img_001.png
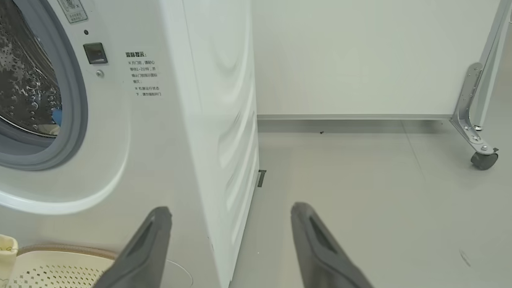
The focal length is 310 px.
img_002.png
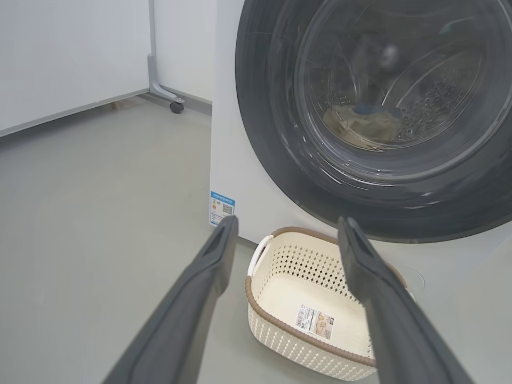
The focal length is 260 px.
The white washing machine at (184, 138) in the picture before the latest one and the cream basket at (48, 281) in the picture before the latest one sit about 477mm from each other.
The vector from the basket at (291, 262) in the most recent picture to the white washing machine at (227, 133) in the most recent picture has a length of 331mm.
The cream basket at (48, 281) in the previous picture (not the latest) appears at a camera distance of 556mm.
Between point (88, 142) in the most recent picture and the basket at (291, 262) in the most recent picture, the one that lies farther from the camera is point (88, 142) in the most recent picture.
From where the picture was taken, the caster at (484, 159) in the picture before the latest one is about 862mm away.
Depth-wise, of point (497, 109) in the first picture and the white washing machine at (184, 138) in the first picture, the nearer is the white washing machine at (184, 138) in the first picture.
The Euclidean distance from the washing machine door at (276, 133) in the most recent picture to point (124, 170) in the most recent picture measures 659mm.
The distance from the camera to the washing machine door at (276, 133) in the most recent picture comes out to 458mm.
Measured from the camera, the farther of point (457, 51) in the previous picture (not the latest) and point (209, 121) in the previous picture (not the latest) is point (457, 51) in the previous picture (not the latest).
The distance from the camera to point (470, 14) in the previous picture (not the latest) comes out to 864mm.
